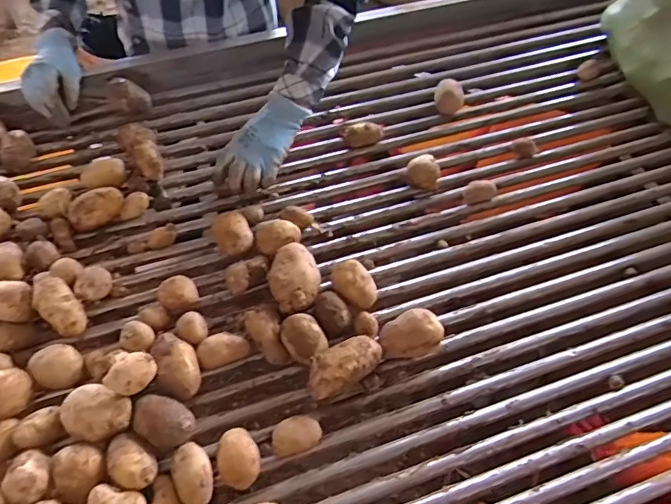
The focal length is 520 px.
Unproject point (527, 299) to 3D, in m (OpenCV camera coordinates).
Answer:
(0.279, 0.069, 0.784)

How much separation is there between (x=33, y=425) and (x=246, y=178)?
42.0 centimetres

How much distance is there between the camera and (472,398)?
68.2cm

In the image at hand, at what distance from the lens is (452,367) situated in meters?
0.71

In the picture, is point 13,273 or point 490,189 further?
point 490,189

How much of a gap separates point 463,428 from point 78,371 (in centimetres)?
48.1

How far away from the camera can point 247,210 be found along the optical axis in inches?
31.63

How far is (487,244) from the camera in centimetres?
83.8

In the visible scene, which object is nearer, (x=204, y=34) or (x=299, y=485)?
(x=299, y=485)

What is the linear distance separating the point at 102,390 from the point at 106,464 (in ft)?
0.26

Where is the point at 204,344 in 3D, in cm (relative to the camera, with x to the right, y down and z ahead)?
(-16.4, 11.6, 65.0)

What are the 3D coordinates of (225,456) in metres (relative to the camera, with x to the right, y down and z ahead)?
(-0.124, 0.229, 0.581)

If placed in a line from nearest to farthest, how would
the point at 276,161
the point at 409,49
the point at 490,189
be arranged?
the point at 276,161 → the point at 490,189 → the point at 409,49

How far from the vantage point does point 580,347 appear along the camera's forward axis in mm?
737

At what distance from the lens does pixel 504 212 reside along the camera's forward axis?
902 mm

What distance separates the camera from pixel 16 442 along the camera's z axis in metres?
0.57

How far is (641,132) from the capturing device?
98.2cm

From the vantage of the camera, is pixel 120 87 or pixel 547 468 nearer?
pixel 547 468

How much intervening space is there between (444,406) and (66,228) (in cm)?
58.8

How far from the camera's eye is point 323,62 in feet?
2.56

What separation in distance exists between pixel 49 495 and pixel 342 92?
0.85m

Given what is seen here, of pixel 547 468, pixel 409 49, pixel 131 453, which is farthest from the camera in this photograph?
pixel 409 49

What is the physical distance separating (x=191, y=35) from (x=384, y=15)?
44.1 cm
